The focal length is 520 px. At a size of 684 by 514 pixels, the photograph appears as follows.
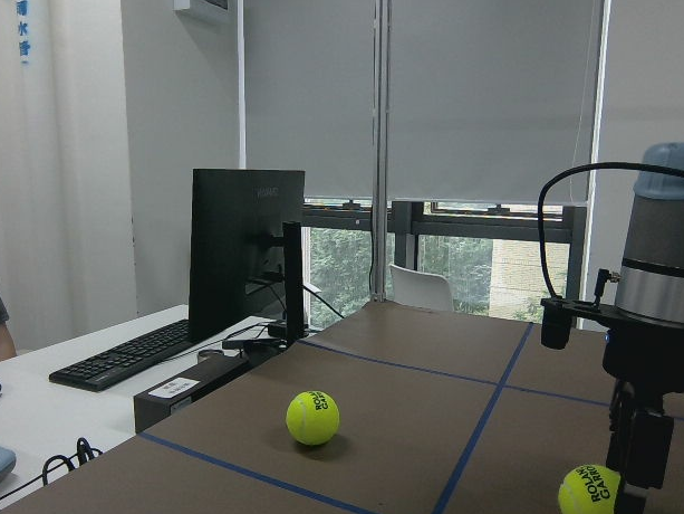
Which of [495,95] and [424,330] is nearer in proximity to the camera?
[424,330]

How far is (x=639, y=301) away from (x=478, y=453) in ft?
1.023

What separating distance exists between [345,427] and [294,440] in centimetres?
7.7

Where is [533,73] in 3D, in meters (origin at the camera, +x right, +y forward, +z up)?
(0.821, 2.220, 0.786)

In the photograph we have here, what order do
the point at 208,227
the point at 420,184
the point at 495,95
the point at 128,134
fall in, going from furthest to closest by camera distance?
the point at 420,184 → the point at 495,95 → the point at 128,134 → the point at 208,227

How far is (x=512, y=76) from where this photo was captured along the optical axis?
88.84 inches

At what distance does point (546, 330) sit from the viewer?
1.555 feet

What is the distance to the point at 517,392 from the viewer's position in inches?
32.79

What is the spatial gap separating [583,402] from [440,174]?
1.765 metres

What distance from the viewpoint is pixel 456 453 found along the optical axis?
25.79 inches

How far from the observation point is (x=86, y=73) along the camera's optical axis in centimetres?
217.0

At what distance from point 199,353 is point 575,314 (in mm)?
946

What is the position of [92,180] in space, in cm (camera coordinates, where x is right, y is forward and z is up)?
(-108.4, 224.5, 33.2)

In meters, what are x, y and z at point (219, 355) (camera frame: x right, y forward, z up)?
(-0.256, 1.078, -0.206)

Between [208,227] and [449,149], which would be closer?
[208,227]

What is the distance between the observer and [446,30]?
2339mm

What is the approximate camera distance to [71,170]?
7.490 ft

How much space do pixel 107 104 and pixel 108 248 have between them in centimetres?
61.0

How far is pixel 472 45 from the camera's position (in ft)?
7.557

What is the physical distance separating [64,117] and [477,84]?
5.983 ft

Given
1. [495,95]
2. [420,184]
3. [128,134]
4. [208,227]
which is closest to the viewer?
[208,227]

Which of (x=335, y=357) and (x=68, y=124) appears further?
(x=68, y=124)

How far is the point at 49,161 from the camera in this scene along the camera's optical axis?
227.8 centimetres
